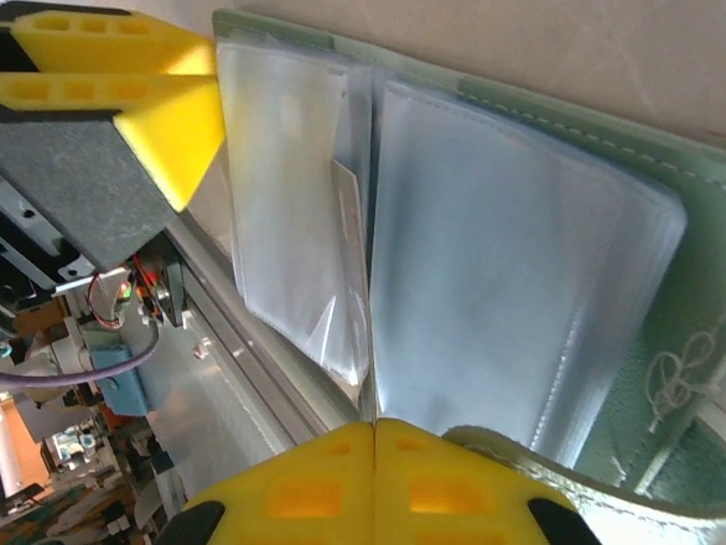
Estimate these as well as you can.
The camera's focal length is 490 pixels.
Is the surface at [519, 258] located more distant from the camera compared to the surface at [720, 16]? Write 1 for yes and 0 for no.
1
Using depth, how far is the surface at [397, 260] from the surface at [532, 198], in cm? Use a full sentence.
The estimated distance from the surface at [532, 198] to the surface at [397, 260] is 4.1 cm.
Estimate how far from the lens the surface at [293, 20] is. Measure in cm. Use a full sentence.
The surface at [293, 20] has a depth from the camera of 13.4 cm.
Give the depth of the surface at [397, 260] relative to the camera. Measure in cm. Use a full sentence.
The picture puts the surface at [397, 260] at a depth of 11.7 cm.
